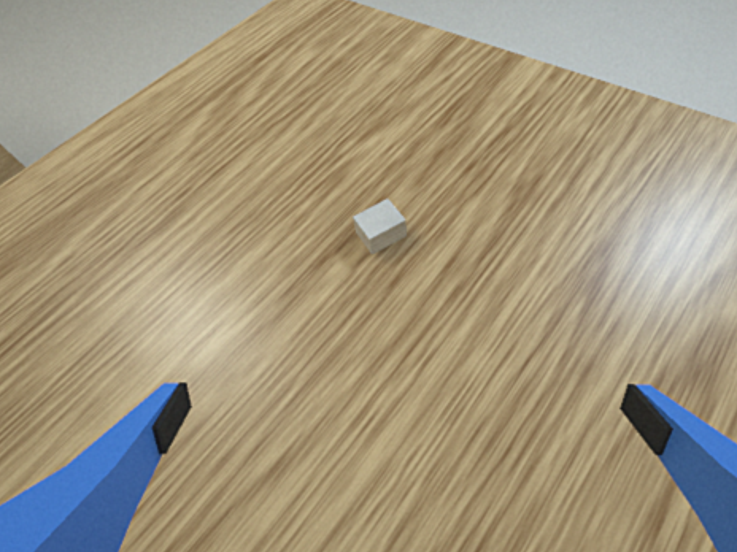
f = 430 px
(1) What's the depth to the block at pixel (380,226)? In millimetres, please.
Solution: about 266 millimeters
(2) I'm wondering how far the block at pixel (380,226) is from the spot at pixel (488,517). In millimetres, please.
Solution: about 166 millimeters
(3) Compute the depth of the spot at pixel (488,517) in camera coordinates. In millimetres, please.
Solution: about 193 millimeters
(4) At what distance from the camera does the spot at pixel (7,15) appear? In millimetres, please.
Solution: about 1966 millimeters
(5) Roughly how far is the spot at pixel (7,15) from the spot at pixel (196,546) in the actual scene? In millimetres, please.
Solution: about 2693 millimeters
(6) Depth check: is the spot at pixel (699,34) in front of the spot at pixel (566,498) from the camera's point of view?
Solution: no
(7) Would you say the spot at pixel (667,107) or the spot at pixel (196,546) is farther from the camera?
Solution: the spot at pixel (667,107)
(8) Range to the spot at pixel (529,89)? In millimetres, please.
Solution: about 342 millimeters
